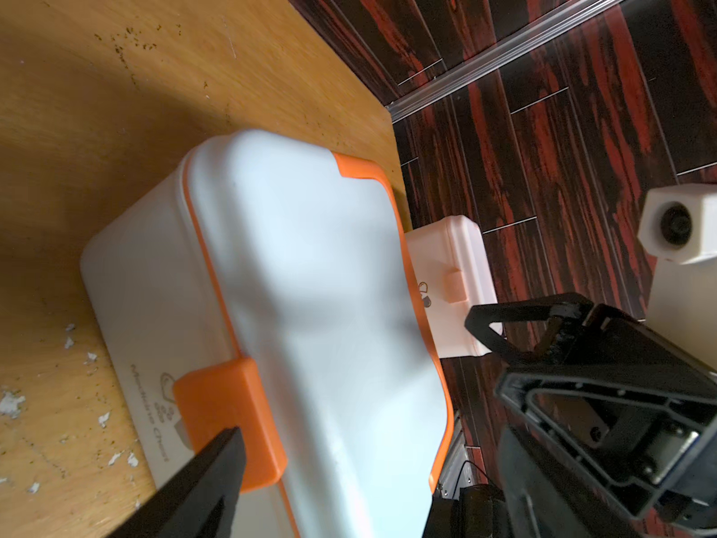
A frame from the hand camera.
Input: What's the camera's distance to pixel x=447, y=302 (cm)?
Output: 47.0
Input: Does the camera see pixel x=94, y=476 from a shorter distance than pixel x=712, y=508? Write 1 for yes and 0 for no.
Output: 0
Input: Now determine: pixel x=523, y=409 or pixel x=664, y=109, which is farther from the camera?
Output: pixel x=664, y=109
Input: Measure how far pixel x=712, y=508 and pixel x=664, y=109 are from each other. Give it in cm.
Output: 67.6
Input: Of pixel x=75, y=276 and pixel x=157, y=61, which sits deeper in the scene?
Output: pixel x=157, y=61
